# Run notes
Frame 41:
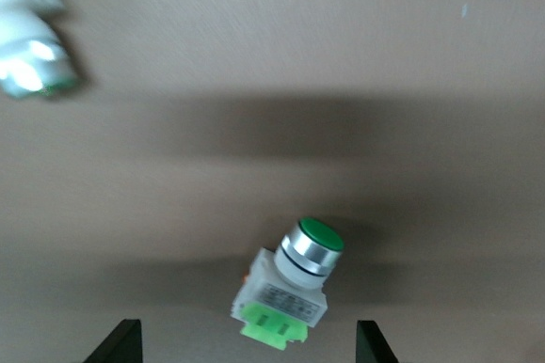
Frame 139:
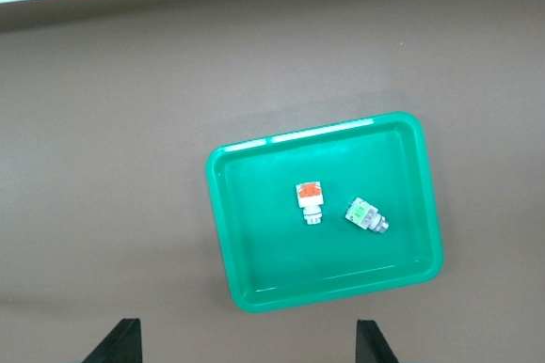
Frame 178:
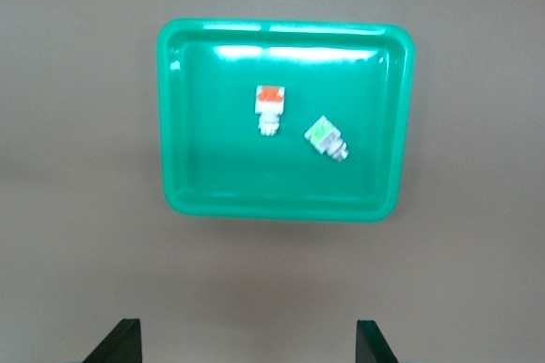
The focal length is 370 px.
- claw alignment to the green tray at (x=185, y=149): Left: 117 millimeters, then up: 88 millimeters.
